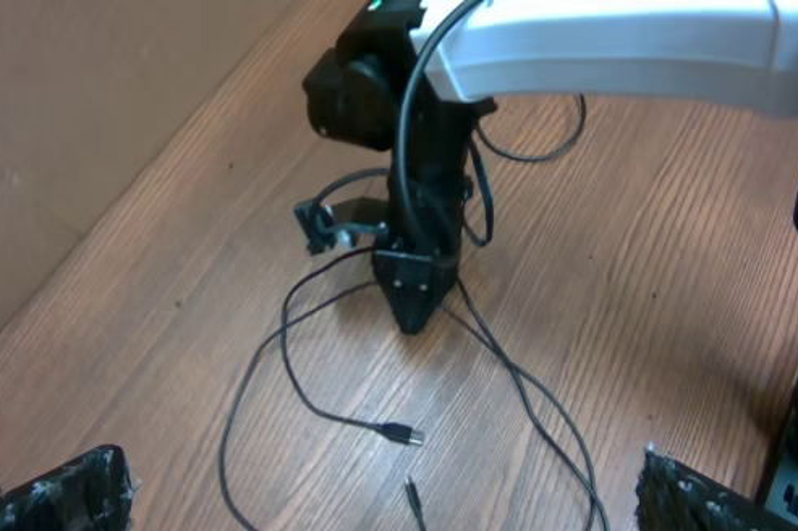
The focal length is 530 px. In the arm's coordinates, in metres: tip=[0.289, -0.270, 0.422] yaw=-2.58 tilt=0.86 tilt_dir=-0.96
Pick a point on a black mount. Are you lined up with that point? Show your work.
Black mount: at (355, 81)
Spot straight below the gripper: (413, 509)
Error right in the image ≈ -0.030 m
Error up in the image ≈ 0.236 m
Image right, in the arm's axes = (cos(yaw), sin(yaw)) = (cos(-2.58), sin(-2.58)) = (-0.846, -0.533)
Image up, in the arm's axes = (-sin(yaw), cos(yaw)) = (0.533, -0.846)
Move = error right * image right + error up * image up = -0.030 * (-0.846, -0.533) + 0.236 * (0.533, -0.846) = (0.151, -0.184) m
New position = tip + move = (0.289, -0.270) + (0.151, -0.184) = (0.440, -0.454) m
Length of the move = sqrt(0.151^2 + (-0.184)^2) = 0.238 m
Lined up (within 0.02 m)? 0.238 >= 0.02, so no
